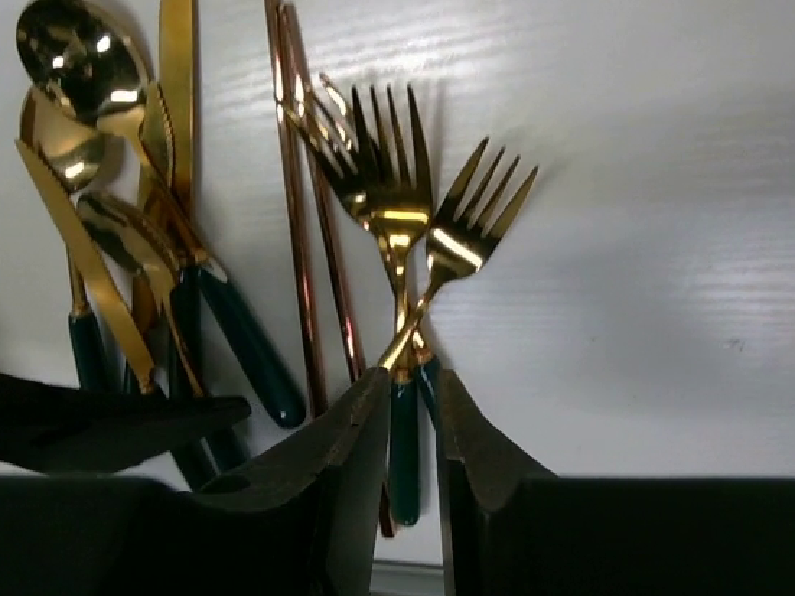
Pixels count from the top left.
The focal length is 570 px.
**What is the projected distance from the fingertips to the dark teal handle at (406, 420) along the approach direction? Give it in meters.**
0.033 m

**does the slim teal handle at (88, 347) fall within 0.083 m of gripper tips**
No

**After going 0.091 m forward, am I still short of the fork at (466, 233)?**
No

**Side of the fork at (466, 233) with respect to the end effector: left or right?**
Right

**If the jaws kept going straight ahead, would they pass within 0.04 m of the dark teal handle at (406, 420)?**
No

